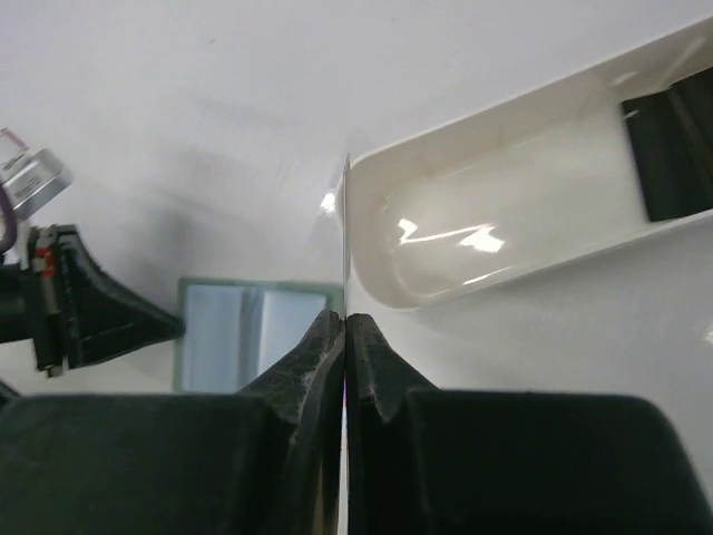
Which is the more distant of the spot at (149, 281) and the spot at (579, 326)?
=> the spot at (149, 281)
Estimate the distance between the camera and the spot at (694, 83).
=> 0.281m
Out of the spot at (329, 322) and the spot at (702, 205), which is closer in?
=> the spot at (329, 322)
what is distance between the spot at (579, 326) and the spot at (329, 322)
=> 0.242m
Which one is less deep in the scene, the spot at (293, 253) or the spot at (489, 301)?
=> the spot at (489, 301)
